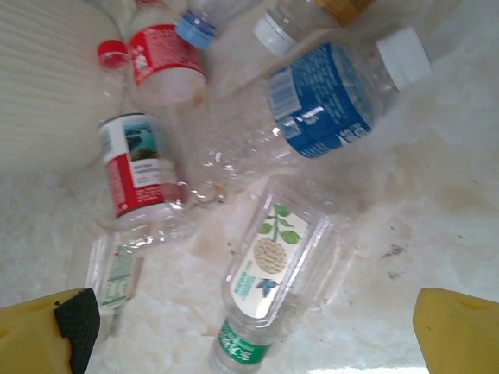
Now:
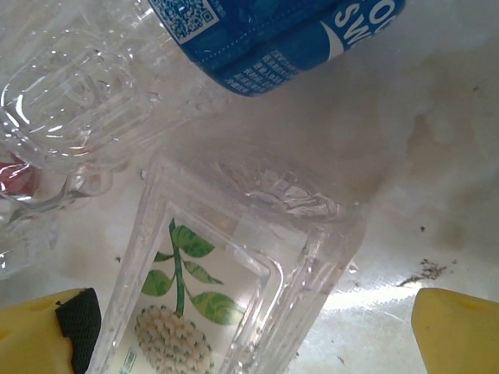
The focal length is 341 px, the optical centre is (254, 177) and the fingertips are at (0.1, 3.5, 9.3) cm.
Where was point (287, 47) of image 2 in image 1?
[325, 141]
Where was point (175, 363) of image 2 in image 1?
[269, 263]
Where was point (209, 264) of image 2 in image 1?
[288, 219]
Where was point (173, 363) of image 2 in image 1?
[268, 263]
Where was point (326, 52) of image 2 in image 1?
[340, 143]
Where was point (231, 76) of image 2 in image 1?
[303, 150]
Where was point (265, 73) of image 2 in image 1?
[316, 150]
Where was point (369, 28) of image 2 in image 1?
[356, 136]
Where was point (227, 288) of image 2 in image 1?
[295, 228]
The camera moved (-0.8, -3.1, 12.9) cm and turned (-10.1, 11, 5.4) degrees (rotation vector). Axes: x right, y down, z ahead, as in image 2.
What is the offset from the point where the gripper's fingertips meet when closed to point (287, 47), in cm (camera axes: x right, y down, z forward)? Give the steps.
In image 1: (325, 141)
Lens distortion: small
With the camera's turn undone = (325, 141) rotated by (10.1, -11, -5.4) degrees = (253, 76)
Shift in x = 253 - 287 = -34 px
Pixels from centre = 253 - 254 = -1 px
Depth = (focal length * move right - pixels from centre * move ahead) / shift = (341 * (-0.8) - (-1) * 12.9) / (-34) = (-272.8 - (-12.9)) / (-34) = -259.9 / (-34) = 7.6 cm
Right of the camera = (x - centre x) * depth / focal length = (287 - 254) * 7.6 / 341 = 0.7 cm
Down from the camera = (y - centre y) * depth / focal length = (47 - 177) * 7.6 / 341 = -2.9 cm
From the fingertips = (right, down, depth) - fingertips = (0.7, -2.9, 7.6) - (0.1, 3.5, 9.3) = (0.6, -6.4, -1.7) cm
Would closing now pinch that exact spot? no
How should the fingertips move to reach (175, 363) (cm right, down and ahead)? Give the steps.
In image 1: (269, 263)
Lens distortion: small
With the camera's turn undone = (269, 263) rotated by (10.1, -11, -5.4) degrees = (209, 203)
Shift in y = 203 - 363 = -160 px
Pixels from centre = 203 - 177 = 26 px
Depth = (focal length * move down - pixels from centre * move ahead) / shift = (341 * (-3.1) - 26 * 12.9) / (-160) = (-1057.1 - 335.4) / (-160) = -1392.5 / (-160) = 8.7 cm
Right of the camera = (x - centre x) * depth / focal length = (175 - 254) * 8.7 / 341 = -2.0 cm
Down from the camera = (y - centre y) * depth / focal length = (363 - 177) * 8.7 / 341 = 4.7 cm
From the fingertips = (right, down, depth) - fingertips = (-2.0, 4.7, 8.7) - (0.1, 3.5, 9.3) = (-2.1, 1.2, -0.6) cm
Would closing now pinch that exact spot? maybe
